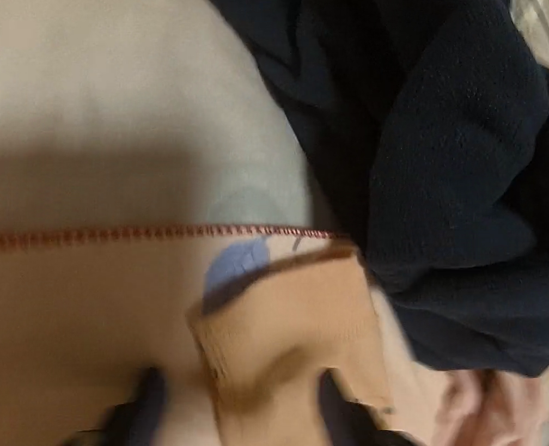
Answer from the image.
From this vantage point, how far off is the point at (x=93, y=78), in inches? 4.0 in
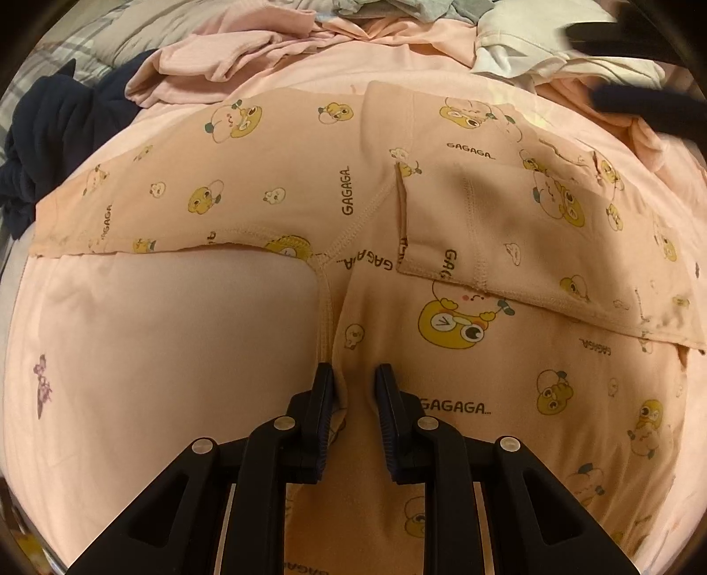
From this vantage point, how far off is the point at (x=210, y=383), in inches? 3.9 in
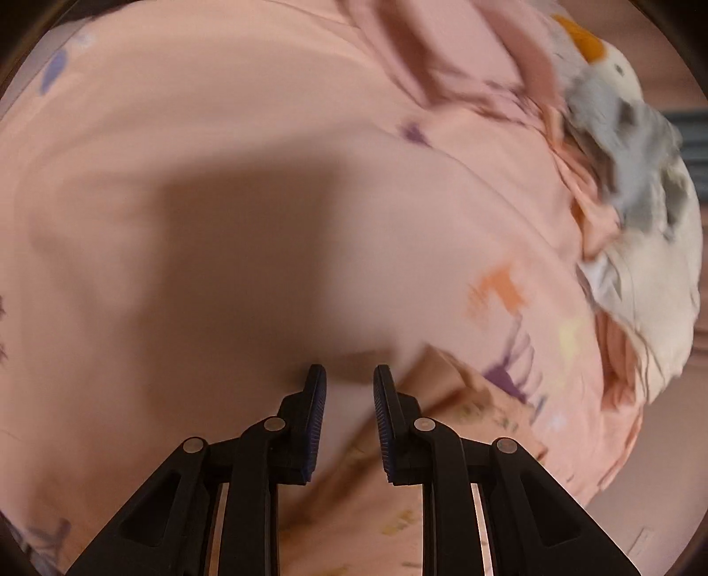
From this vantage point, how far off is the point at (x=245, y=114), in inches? 3.9 in
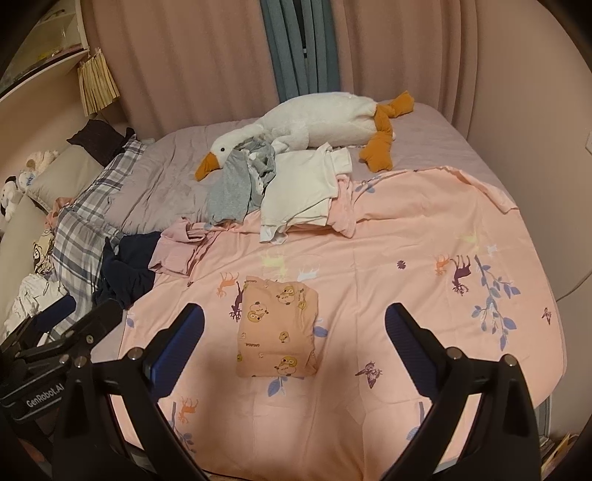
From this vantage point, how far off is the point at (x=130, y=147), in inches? 37.8 in
